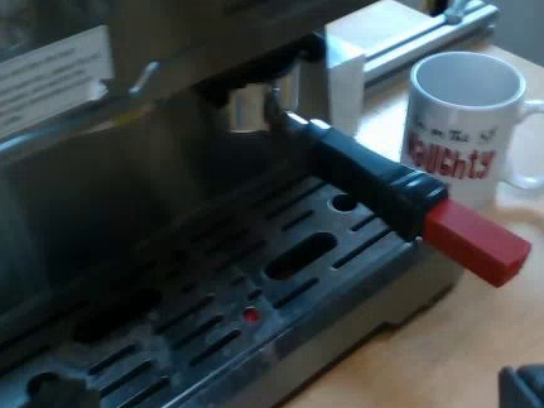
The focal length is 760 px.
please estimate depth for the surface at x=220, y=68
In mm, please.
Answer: 302
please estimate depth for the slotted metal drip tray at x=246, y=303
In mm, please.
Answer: 439
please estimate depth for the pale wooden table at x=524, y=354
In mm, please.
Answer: 481
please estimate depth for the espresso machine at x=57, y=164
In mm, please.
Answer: 413
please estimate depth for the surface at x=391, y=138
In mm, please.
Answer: 669
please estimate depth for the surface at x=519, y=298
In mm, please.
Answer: 519
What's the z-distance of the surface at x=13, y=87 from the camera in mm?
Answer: 245
